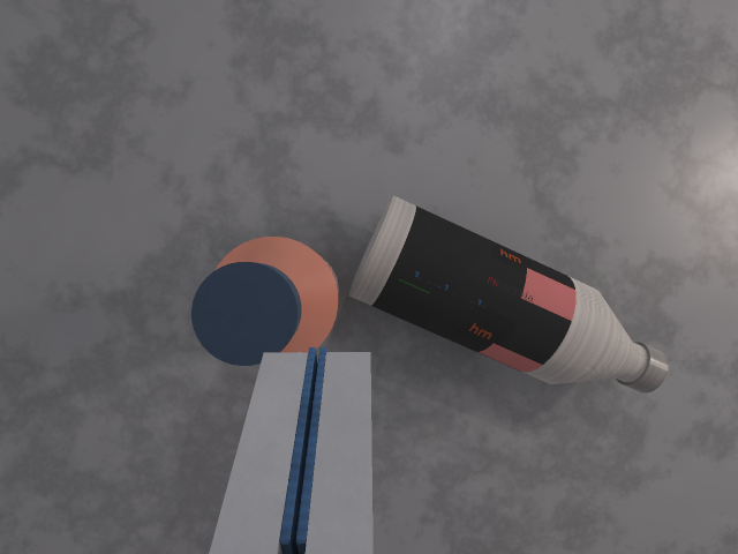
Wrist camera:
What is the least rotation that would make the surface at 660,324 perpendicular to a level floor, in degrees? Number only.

90

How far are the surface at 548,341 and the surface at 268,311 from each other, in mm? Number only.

176

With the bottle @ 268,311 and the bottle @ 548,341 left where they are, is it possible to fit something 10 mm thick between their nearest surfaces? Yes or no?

no

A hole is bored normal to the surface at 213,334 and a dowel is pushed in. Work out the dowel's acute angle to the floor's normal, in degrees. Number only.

0

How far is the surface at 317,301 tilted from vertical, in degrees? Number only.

22

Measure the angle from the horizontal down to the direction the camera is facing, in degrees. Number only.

86

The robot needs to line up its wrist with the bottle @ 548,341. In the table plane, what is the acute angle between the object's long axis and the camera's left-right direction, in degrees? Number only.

24

